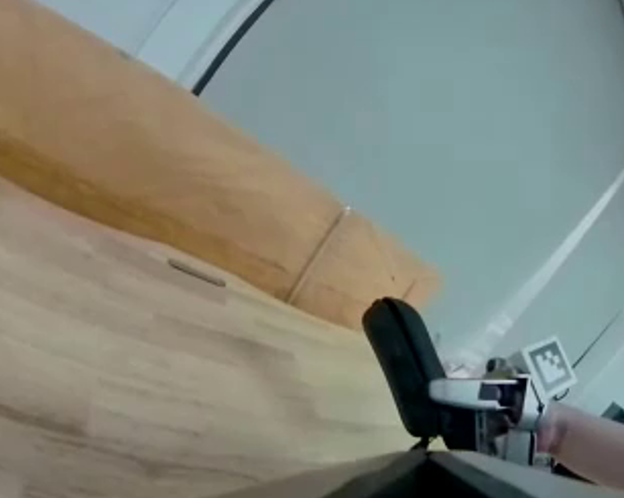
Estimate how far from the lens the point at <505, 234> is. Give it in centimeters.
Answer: 118.3 centimeters
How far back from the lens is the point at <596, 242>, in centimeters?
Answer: 140.0 centimeters
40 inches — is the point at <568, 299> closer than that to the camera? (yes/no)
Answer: no
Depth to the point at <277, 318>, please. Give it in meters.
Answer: 0.641 meters
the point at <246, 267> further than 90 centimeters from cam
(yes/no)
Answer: no
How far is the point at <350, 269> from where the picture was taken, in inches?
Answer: 31.0 inches
